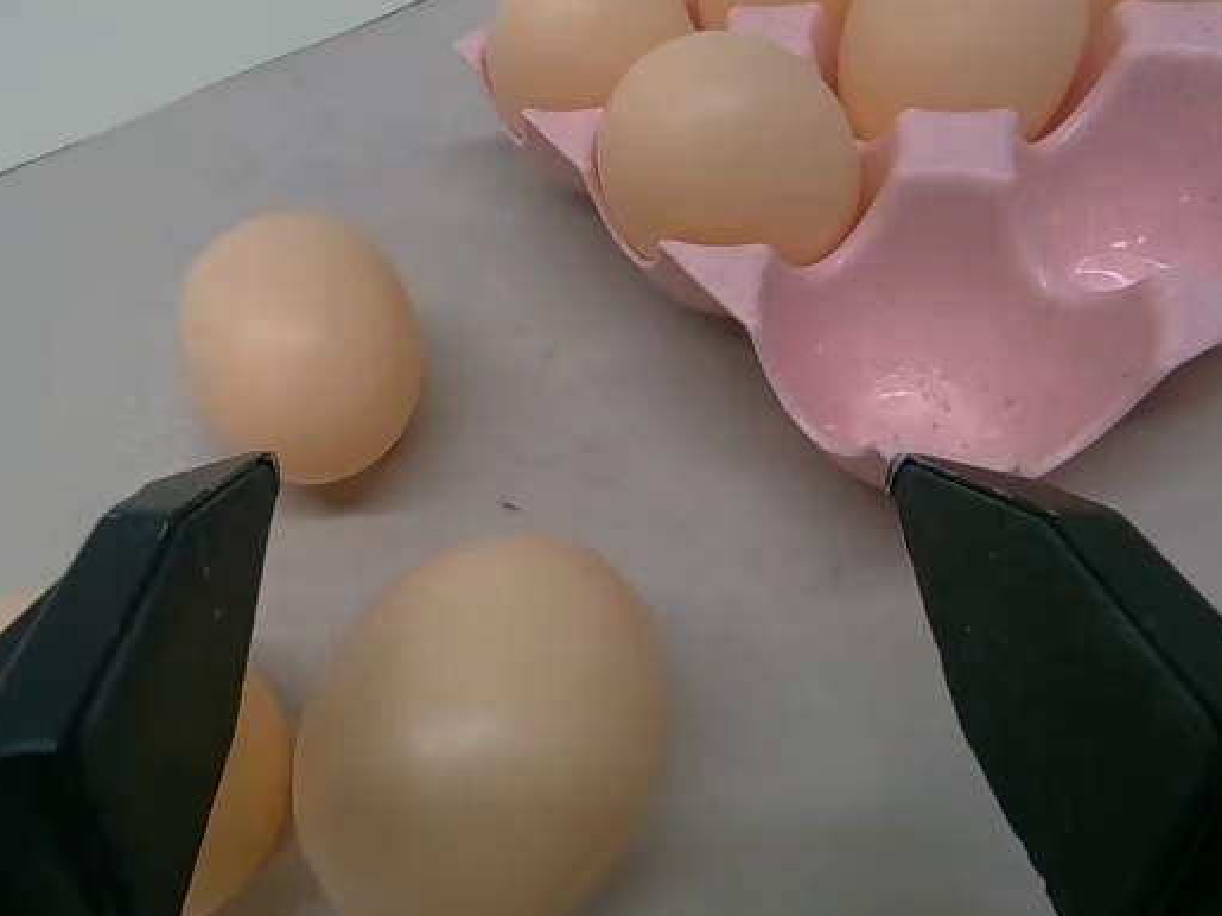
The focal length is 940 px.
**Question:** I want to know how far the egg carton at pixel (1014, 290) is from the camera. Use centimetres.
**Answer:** 13.9 centimetres

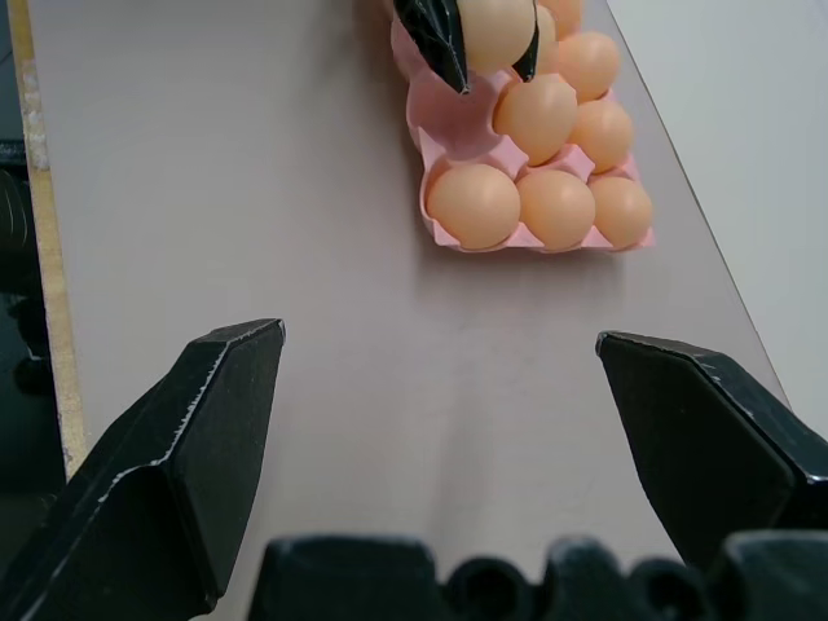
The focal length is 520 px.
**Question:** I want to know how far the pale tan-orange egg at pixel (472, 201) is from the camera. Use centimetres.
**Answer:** 21.7 centimetres

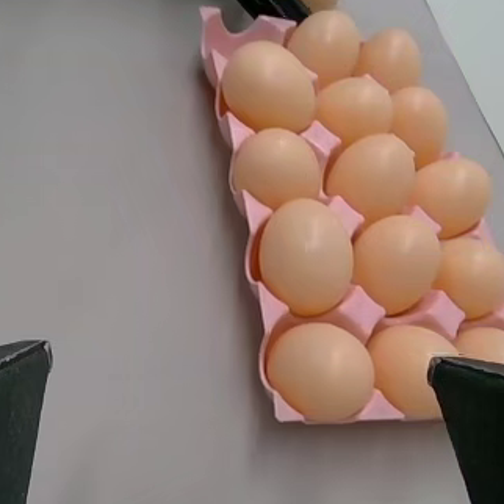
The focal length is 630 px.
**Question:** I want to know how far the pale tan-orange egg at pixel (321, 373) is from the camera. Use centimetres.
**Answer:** 22.9 centimetres

